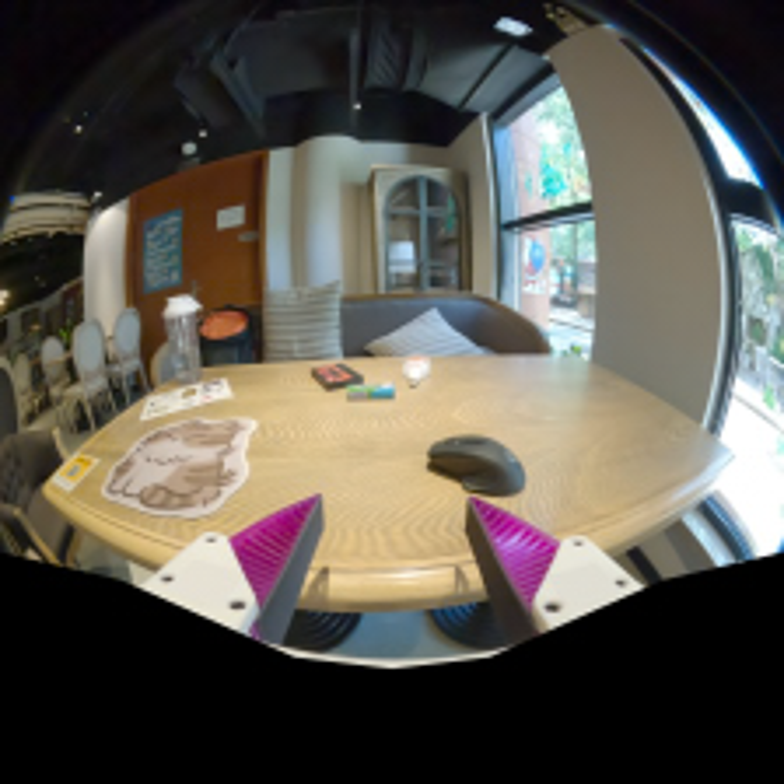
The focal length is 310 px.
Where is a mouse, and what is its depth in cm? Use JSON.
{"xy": [484, 467], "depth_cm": 29.7}
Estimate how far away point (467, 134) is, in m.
1.92
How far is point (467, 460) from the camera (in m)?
0.31
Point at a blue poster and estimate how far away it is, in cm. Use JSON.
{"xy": [166, 232], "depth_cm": 225.0}
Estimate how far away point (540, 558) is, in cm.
8.9
